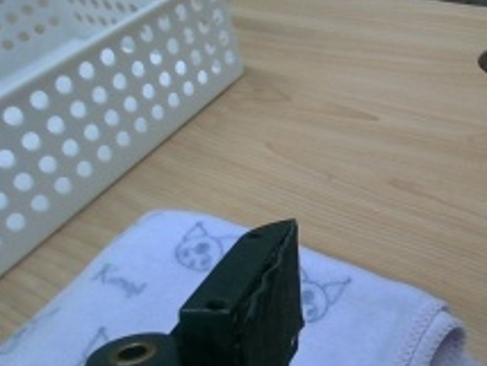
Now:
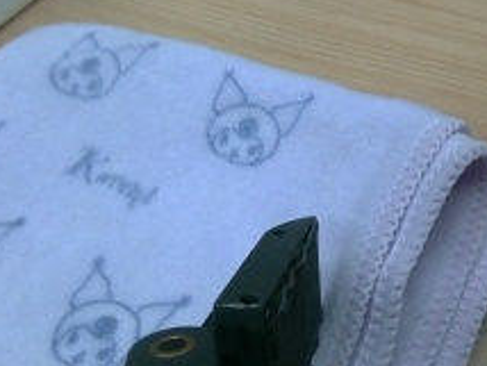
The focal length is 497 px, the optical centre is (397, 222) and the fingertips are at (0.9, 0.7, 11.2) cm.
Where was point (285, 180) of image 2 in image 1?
[331, 334]
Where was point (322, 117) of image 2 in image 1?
[356, 293]
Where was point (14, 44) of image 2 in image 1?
[146, 225]
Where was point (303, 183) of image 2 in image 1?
[343, 336]
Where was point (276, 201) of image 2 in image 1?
[326, 348]
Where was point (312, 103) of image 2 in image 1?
[350, 283]
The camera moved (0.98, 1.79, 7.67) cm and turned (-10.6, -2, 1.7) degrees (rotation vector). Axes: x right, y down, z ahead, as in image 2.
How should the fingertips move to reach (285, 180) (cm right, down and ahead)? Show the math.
Match in image 1: (331, 334)
Lens distortion: small
Without the rotation = (331, 334) rotated by (10.6, 2, -1.7) degrees = (352, 242)
Disparity in x = 352 − 285 = 67 px
Pixels from centre = 352 − 397 = -45 px
Depth = (focal length × move right − pixels from centre × move ahead) ÷ disparity = (497 × 0.98 − (-45) × 7.67) ÷ 67 = (487.06 − (-345.15)) ÷ 67 = 832.21 ÷ 67 = 12.4 cm
Right of the camera = (x − centre x) × depth ÷ focal length = (285 − 397) × 12.4 ÷ 497 = -2.8 cm
Down from the camera = (y − centre y) × depth ÷ focal length = (180 − 222) × 12.4 ÷ 497 = -1.0 cm
Offset = (right, down, depth) − fingertips = (-2.8, -1.0, 12.4) − (0.9, 0.7, 11.2) = (-3.7, -1.7, 1.2) cm
Is that point where the fingertips would close? no
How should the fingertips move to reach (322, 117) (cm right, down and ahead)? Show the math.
Match in image 1: (356, 293)
Lens distortion: small
Without the rotation = (356, 293) rotated by (10.6, 2, -1.7) degrees = (375, 201)
Disparity in y = 201 − 117 = 84 px
Pixels from centre = 201 − 222 = -21 px
Depth = (focal length × move down − pixels from centre × move ahead) ÷ disparity = (497 × 1.79 − (-21) × 7.67) ÷ 84 = (889.63 − (-161.07)) ÷ 84 = 1050.7 ÷ 84 = 12.5 cm
Right of the camera = (x − centre x) × depth ÷ focal length = (322 − 397) × 12.5 ÷ 497 = -1.9 cm
Down from the camera = (y − centre y) × depth ÷ focal length = (117 − 222) × 12.5 ÷ 497 = -2.6 cm
Offset = (right, down, depth) − fingertips = (-1.9, -2.6, 12.5) − (0.9, 0.7, 11.2) = (-2.8, -3.3, 1.3) cm
Is that point where the fingertips would close? no
